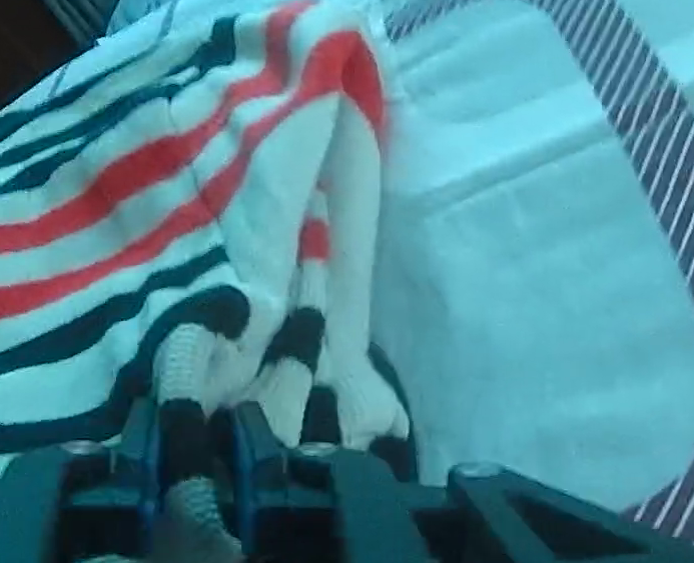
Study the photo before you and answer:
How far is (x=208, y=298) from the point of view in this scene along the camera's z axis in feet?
0.53

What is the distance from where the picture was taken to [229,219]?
0.18 meters

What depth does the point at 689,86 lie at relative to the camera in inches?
8.06

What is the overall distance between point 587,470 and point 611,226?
67 millimetres

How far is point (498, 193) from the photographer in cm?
22.3

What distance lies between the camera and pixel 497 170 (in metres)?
0.23

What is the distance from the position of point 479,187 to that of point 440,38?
0.282 feet

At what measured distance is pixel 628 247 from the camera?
0.621ft

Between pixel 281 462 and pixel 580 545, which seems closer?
pixel 580 545

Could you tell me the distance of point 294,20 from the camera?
26.7 centimetres

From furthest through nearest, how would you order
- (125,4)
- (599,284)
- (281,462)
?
(125,4), (599,284), (281,462)

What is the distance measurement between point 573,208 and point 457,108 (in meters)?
0.07

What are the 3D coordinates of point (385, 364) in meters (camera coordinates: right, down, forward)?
(0.011, 0.023, 0.209)

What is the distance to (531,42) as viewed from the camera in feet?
0.83

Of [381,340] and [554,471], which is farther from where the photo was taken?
[381,340]

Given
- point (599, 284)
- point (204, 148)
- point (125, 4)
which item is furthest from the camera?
point (125, 4)

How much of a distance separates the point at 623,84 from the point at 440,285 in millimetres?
88

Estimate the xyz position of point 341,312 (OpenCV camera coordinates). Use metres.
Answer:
(-0.001, 0.008, 0.193)

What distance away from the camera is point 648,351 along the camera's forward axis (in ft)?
0.56

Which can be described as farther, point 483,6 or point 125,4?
point 125,4

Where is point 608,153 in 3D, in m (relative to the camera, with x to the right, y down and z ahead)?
(0.078, -0.036, 0.209)

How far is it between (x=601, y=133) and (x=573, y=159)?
0.49 inches
